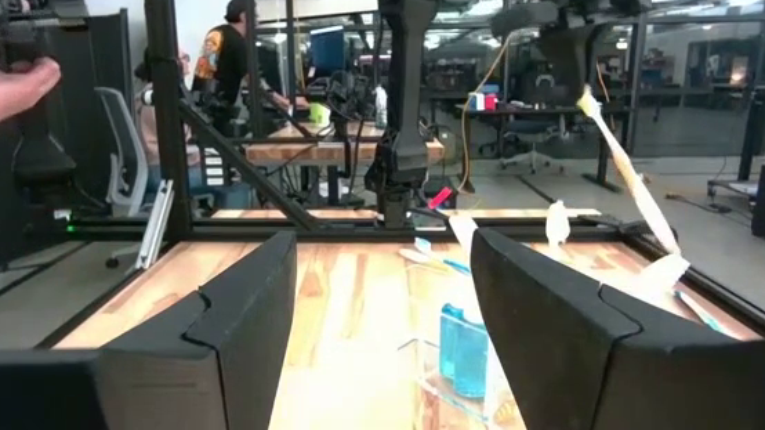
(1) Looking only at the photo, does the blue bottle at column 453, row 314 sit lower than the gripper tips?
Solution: Yes.
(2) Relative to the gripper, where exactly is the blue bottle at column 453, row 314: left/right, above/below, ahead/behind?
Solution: That's 7.8 centimeters right, 18.9 centimeters down and 22.5 centimeters forward.
